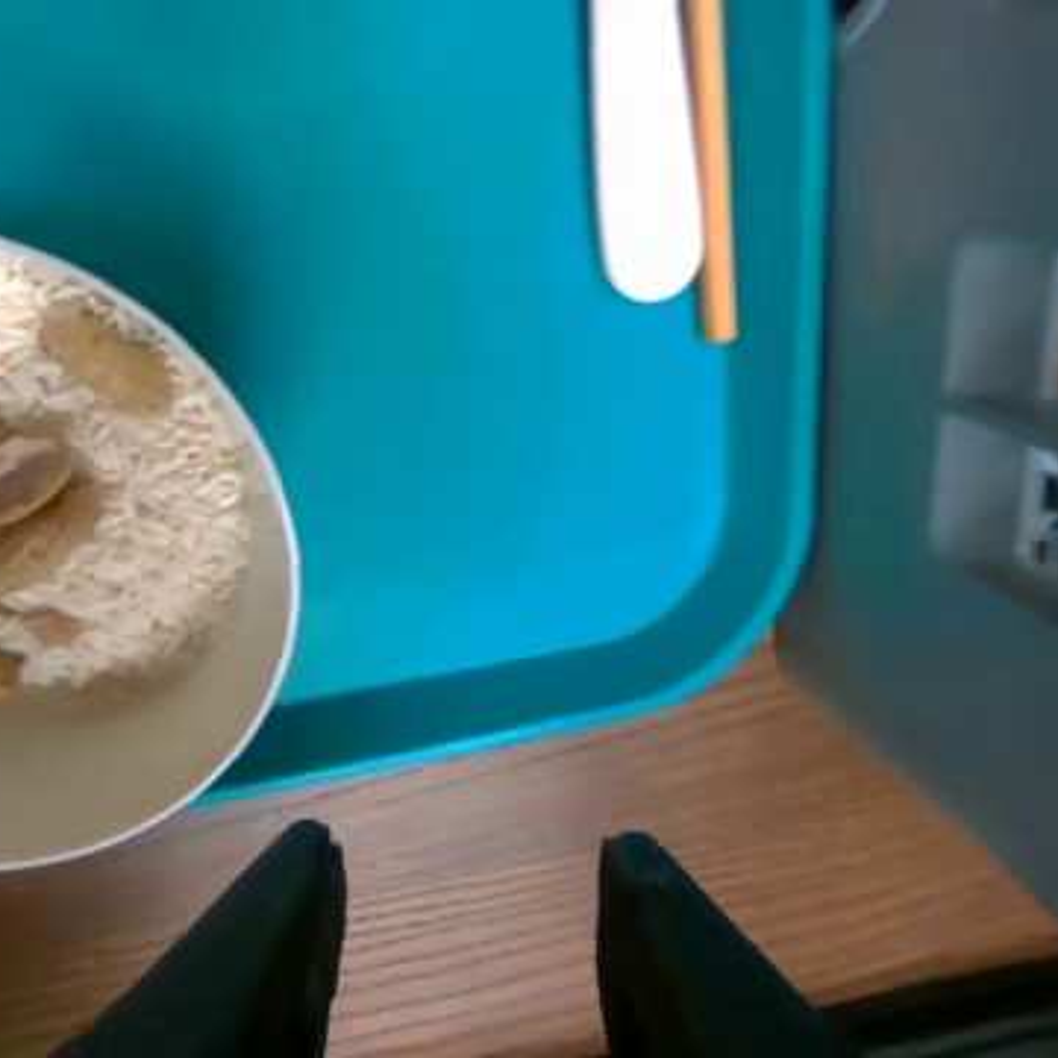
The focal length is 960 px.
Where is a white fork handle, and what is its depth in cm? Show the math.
Pixel: (642, 104)
Edge pixels: (593, 153), (693, 147)
Span in the image = sqrt((693 - 593)^2 + (153 - 147)^2) = 100 px
Real span ≈ 2.0 cm
Distance from the camera = focal length * real span / span in the image = 960 * 2.0 / 100 = 19.2 cm
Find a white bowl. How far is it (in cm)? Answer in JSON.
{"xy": [10, 789], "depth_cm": 19.1}
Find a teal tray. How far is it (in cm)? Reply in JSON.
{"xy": [298, 163], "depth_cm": 18.8}
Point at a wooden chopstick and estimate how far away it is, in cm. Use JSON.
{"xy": [709, 321], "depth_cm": 21.0}
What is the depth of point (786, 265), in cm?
20.0
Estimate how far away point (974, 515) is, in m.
0.18
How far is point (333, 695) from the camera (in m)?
0.23
